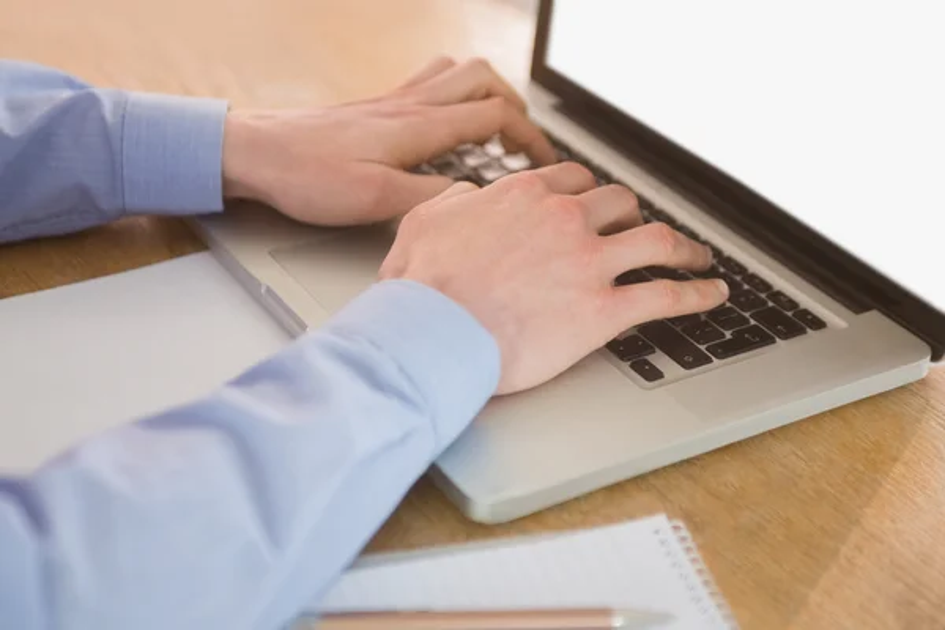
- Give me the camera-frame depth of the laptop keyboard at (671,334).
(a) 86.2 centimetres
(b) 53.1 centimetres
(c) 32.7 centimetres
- (a)
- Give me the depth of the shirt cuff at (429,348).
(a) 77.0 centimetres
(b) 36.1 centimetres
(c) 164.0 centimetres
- (a)
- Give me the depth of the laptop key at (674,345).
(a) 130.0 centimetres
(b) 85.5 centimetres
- (b)
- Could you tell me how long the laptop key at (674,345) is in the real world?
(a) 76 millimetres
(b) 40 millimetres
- (b)
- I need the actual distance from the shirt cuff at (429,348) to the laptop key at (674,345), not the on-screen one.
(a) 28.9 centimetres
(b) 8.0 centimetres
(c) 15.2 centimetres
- (c)
